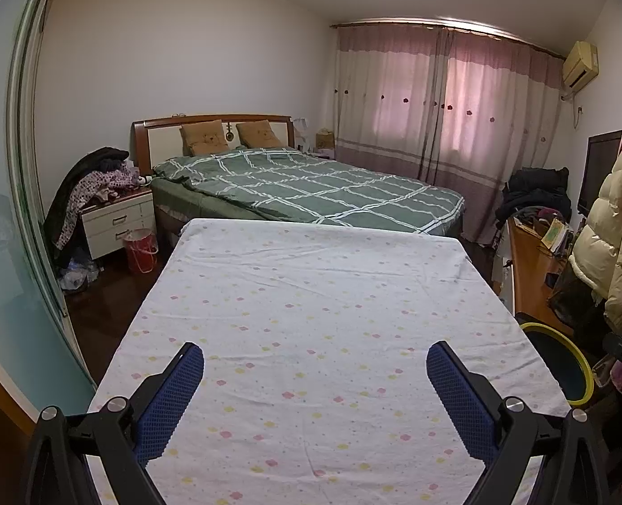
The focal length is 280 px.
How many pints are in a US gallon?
Eight pints

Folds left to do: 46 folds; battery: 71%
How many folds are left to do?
There are 46 folds left to do.

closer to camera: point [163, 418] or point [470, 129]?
Point [163, 418].

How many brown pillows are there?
Two pillows

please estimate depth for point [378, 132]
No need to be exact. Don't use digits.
Three hundred fifteen centimetres.

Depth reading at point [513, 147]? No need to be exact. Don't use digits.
Two hundred twenty-two centimetres.

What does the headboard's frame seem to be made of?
Wood

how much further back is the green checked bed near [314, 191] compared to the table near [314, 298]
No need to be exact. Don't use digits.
One hundred twenty-six centimetres.

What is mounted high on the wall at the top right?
It is an air conditioner.

